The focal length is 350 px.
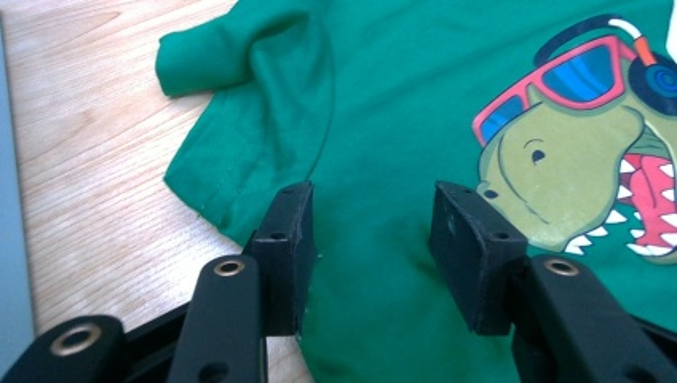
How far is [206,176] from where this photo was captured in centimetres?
11.8

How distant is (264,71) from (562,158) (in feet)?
0.385

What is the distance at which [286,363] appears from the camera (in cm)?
9.4

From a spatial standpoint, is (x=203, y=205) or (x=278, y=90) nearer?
(x=203, y=205)

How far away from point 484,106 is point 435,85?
0.069ft

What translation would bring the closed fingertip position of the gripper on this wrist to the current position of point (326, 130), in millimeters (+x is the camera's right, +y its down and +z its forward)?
(-15, -28, 10)

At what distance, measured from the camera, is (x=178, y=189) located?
4.52 inches

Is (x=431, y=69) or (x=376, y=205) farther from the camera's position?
(x=431, y=69)

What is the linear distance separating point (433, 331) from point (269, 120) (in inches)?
3.61

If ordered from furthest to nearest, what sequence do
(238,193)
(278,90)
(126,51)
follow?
(126,51) > (278,90) > (238,193)

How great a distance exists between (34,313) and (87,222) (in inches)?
1.17

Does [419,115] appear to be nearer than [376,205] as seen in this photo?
No

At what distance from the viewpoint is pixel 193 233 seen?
11.3 cm

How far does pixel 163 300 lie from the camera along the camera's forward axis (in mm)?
103

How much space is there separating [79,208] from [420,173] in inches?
4.62

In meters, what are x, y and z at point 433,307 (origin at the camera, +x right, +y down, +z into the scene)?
(0.026, 0.032, 0.095)

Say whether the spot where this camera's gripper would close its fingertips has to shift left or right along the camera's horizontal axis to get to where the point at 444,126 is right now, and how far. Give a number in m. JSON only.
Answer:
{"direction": "right", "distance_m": 0.030}

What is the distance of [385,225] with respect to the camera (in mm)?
106

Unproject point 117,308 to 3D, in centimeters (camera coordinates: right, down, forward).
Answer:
(-6.6, 3.5, 10.2)

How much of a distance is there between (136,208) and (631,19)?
0.711 feet

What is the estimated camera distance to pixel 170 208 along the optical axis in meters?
0.118

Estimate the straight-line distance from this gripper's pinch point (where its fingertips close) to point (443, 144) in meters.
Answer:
0.038

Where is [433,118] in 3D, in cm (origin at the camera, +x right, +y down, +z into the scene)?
(3.6, -2.8, 13.2)

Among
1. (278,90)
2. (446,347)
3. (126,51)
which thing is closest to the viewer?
(446,347)

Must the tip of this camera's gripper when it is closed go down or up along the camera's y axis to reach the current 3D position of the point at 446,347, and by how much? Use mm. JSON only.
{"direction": "down", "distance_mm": 34}

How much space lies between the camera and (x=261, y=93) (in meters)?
0.137

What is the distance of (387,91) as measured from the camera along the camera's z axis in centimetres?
13.5
